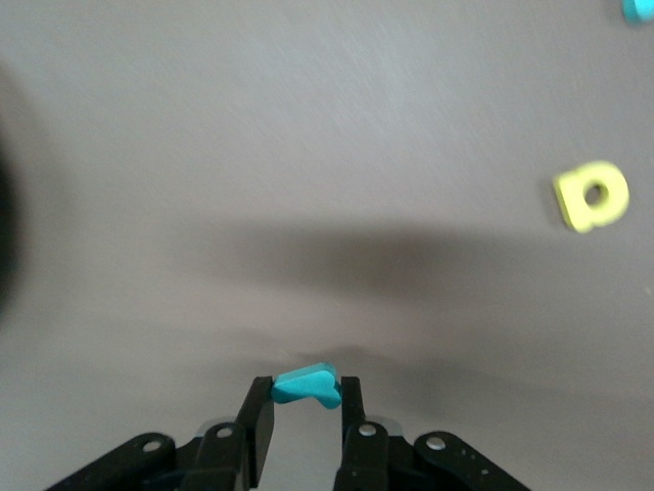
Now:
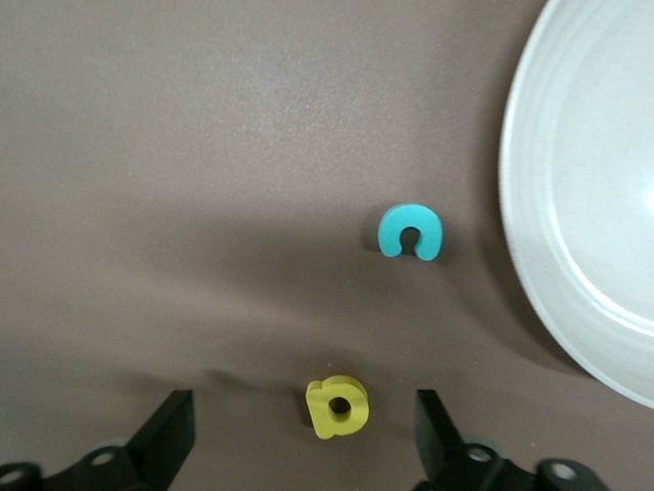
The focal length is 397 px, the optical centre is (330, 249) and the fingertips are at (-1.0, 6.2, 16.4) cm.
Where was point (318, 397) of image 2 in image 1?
[572, 184]
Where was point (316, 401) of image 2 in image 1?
[571, 189]
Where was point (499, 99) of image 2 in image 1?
out of view
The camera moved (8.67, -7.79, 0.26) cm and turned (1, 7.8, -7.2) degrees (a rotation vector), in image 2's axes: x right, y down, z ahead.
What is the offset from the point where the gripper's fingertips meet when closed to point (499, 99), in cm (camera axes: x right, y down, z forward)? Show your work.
In image 1: out of view, so can't triangulate
Estimated depth ≈ 15.3 cm
Right of the camera = (x − centre x) × depth ÷ focal length = (499 − 330) × 15.3 ÷ 397 = 6.5 cm
Down from the camera = (y − centre y) × depth ÷ focal length = (99 − 249) × 15.3 ÷ 397 = -5.8 cm
Offset = (right, down, depth) − fingertips = (6.5, -5.8, 15.3) − (-1.0, 6.2, 16.4) = (7.5, -12.0, -1.1) cm
Between the fingers? no
